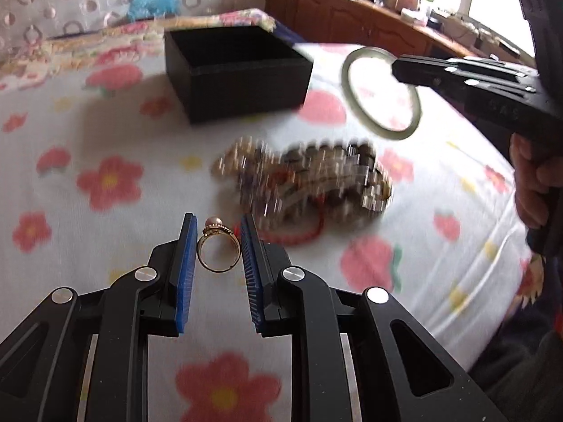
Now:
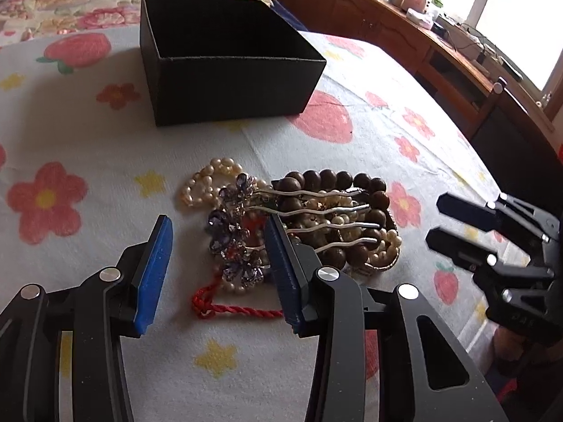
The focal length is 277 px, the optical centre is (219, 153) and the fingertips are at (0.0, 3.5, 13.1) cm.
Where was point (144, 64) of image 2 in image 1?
[172, 83]
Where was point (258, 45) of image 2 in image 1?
[262, 60]
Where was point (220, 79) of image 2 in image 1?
[235, 84]
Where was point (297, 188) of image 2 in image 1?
[302, 158]
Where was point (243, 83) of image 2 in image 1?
[252, 85]
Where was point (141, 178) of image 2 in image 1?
[183, 160]
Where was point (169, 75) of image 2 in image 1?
[197, 86]
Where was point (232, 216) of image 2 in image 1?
[254, 177]
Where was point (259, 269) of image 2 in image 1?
[278, 209]
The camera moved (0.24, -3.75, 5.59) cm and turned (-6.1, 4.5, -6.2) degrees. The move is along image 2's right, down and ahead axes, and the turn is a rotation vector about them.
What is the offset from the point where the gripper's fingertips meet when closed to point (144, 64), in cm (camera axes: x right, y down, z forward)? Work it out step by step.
Match in image 1: (172, 83)
Lens distortion: too large to triangulate
Estimated depth ≈ 22.5 cm
Right of the camera ≈ -6.5 cm
Down from the camera ≈ -7.7 cm
From the fingertips = (right, down, depth) − fingertips = (-6.5, -7.7, 22.5) − (0.0, 3.5, 13.1) = (-6.5, -11.2, 9.4) cm
Is that point where the fingertips would close? no
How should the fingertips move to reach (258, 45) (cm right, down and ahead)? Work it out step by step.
Match in image 1: (262, 60)
Lens distortion: too large to triangulate
Estimated depth ≈ 26.8 cm
Right of the camera ≈ 4.0 cm
Down from the camera ≈ -11.1 cm
From the fingertips = (right, down, depth) − fingertips = (4.0, -11.1, 26.8) − (0.0, 3.5, 13.1) = (4.0, -14.6, 13.7) cm
Is that point where the fingertips would close? no
